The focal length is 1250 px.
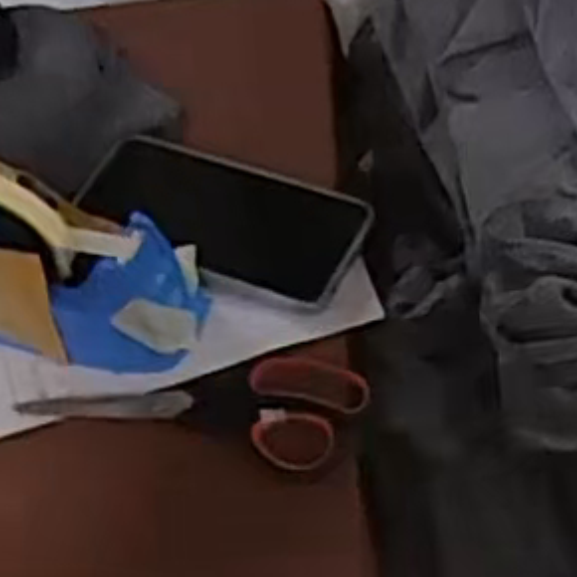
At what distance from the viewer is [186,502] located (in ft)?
2.039

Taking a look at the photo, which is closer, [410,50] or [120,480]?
[120,480]

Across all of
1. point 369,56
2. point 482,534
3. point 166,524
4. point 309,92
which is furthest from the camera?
point 369,56

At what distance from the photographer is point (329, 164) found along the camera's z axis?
29.50 inches

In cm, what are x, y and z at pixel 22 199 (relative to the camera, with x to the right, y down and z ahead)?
(-13.3, -4.4, 64.3)

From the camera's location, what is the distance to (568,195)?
60.2cm

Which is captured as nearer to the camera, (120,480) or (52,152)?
(120,480)

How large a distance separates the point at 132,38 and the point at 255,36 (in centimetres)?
7.9

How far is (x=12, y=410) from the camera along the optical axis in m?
0.668

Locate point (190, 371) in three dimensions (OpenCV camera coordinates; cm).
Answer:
(-5.2, 4.4, 66.7)

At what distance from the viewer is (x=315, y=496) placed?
61.3 cm

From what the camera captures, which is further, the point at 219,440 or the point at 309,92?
the point at 309,92

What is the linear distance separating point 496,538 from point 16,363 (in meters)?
0.283

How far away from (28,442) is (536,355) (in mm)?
265

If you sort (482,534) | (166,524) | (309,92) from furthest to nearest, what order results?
(309,92), (482,534), (166,524)

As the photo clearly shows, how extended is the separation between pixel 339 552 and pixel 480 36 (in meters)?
0.335

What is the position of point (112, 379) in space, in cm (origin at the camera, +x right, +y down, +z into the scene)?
(-9.4, 4.8, 67.2)

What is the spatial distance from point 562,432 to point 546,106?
0.178 m

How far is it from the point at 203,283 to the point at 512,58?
0.223m

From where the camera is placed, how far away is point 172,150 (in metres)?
0.763

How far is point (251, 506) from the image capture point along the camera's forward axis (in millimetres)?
616

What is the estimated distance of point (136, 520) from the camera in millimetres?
624

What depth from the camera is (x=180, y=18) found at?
2.782 feet
